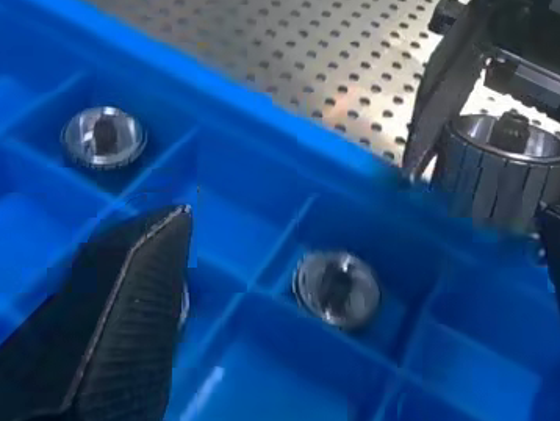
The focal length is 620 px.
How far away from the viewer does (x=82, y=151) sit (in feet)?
0.82

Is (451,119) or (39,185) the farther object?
(39,185)

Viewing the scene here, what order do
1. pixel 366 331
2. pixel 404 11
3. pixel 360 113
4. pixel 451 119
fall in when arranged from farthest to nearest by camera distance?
pixel 404 11
pixel 360 113
pixel 366 331
pixel 451 119

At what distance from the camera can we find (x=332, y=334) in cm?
20.7

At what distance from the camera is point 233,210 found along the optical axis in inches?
10.21

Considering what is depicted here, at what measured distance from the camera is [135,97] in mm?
258

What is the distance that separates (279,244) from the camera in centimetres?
22.8

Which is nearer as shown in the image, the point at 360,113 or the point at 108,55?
the point at 108,55

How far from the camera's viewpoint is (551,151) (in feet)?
0.58

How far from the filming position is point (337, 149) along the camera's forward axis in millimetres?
232

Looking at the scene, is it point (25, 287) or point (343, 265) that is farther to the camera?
point (343, 265)

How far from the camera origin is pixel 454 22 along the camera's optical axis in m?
0.20

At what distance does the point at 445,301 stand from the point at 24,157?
6.71 inches

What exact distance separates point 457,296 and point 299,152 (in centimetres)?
8.2

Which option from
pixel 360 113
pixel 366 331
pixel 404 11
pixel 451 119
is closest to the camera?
pixel 451 119

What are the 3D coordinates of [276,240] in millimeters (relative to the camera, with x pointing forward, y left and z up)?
(253, 1, -12)

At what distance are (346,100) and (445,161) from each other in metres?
0.17

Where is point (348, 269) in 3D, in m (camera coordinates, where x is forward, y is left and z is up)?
(0.234, -0.026, -0.022)

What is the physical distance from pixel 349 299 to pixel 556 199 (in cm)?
8.4

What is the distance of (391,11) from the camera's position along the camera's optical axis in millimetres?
412

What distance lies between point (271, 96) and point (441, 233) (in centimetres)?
14.7

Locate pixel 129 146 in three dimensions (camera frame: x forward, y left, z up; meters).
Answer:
(0.255, 0.062, 0.027)

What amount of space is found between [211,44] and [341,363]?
0.22 m
